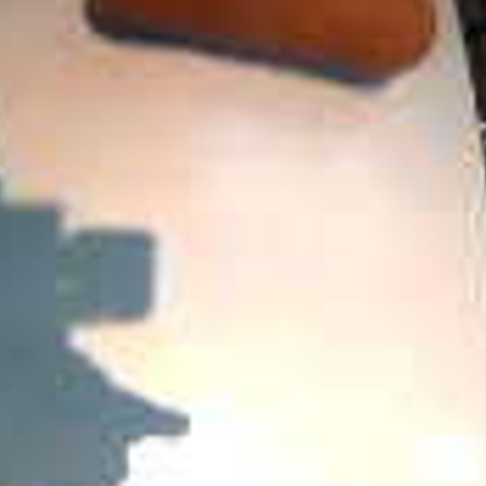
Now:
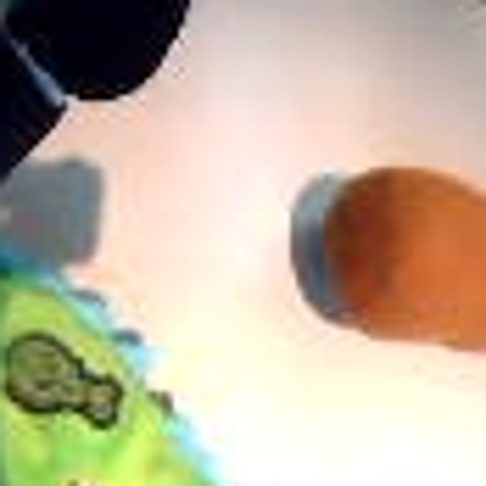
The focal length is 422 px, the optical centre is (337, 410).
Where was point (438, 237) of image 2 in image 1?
out of view
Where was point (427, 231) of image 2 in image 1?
out of view
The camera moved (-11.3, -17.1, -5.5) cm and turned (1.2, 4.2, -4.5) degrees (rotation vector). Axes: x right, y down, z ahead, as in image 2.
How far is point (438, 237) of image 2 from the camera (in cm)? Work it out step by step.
Match in image 1: out of view, so can't triangulate
Depth ≈ 17.2 cm
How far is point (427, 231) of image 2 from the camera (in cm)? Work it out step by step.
Match in image 1: out of view, so can't triangulate
Depth ≈ 17.0 cm
